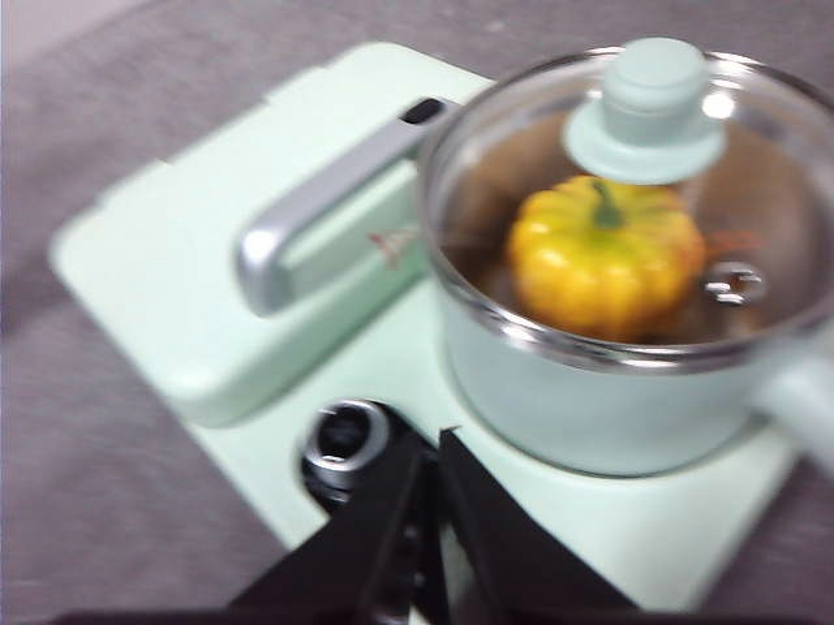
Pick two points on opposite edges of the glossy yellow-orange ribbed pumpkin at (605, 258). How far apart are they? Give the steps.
True span ≈ 8.3 cm
Edge pixels: (507, 243), (700, 274)
Span in the image = sqrt((700 - 507)^2 + (274 - 243)^2) = 195 px
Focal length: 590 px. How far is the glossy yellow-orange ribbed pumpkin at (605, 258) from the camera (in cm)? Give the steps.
Depth = focal length * true span / span in the image = 590 * 8.3 / 195 = 25.1 cm
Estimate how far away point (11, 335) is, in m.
0.406
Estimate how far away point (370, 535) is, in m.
0.081
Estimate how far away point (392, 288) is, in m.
0.300
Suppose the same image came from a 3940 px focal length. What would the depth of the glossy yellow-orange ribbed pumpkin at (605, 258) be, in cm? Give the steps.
Depth = focal length * true span / span in the image = 3940 * 8.3 / 195 = 167.7 cm
